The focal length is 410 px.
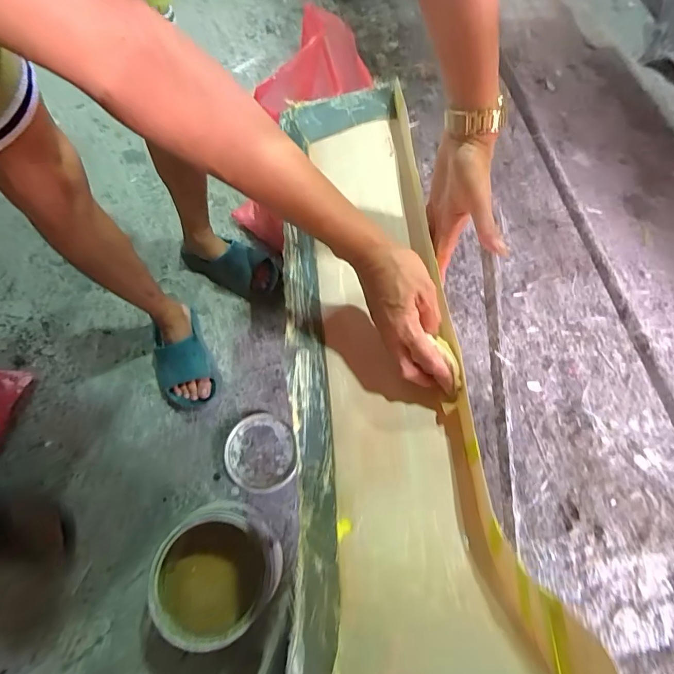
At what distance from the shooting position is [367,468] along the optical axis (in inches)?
15.66

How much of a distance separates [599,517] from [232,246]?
93.9 cm

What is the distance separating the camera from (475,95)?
0.365 m

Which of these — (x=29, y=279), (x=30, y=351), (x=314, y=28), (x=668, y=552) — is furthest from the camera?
(x=29, y=279)

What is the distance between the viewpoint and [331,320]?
46.7 centimetres

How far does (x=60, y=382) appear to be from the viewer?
2.707 ft

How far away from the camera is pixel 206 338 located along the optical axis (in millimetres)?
905

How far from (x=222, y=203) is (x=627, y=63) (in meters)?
1.499

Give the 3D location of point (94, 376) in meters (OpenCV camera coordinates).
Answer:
(-0.501, 0.082, 0.842)

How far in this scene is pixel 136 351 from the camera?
87.5 centimetres

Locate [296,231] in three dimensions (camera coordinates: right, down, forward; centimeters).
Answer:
(-5.0, -12.9, 49.7)

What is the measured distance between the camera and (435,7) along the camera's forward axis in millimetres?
328

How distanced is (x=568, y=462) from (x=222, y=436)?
0.695 meters

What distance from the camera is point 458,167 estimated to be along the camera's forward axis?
39.9 cm

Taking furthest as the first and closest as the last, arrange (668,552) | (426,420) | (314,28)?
(668,552), (314,28), (426,420)

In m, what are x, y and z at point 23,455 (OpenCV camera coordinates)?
(-0.582, 0.219, 0.757)

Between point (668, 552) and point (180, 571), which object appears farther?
point (668, 552)

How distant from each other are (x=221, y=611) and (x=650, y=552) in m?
0.773

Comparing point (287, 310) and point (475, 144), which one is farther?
point (287, 310)

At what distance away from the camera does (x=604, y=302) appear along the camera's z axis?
0.994 metres

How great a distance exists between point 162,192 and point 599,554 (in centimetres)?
129.2

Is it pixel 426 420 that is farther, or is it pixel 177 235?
pixel 177 235

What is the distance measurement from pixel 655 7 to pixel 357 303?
80.92 inches
